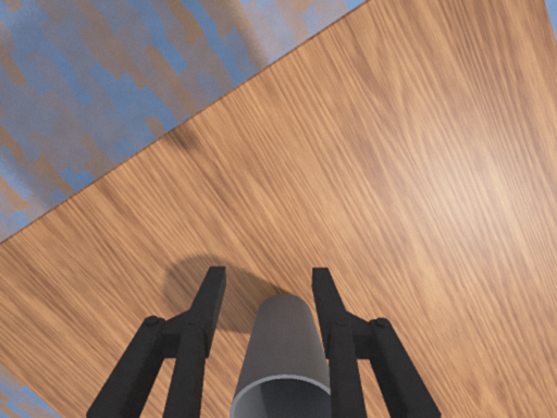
Prompt: Using the camera on my hand, how far up or down is the cup seen at column 281, row 356 from where I point?
Response: Nudge it 8.8 cm down.

Prompt: How much more must the gripper move forward for its fingers to be level with the cup seen at column 281, row 356?
Response: Close to 4.2 cm.

Prompt: Looking through the wrist camera, do I go up or down to face the spot at column 375, row 126 head-on?
Response: Looks like up.

Prompt: What direction, left or right, puts the gripper in line with the spot at column 497, row 255?
Response: My answer: right.

Prompt: Fingertips to the spot at column 531, row 237: how far?
Response: Looks like 26.6 cm.

Prompt: Along the direction of approach, how far does the spot at column 375, row 126 lie ahead of the tips?
Response: 12.6 cm more.

Prompt: In the direction the fingers point, how far is the spot at column 497, row 255 ahead of the jaws?
Response: The spot at column 497, row 255: 12.6 cm.

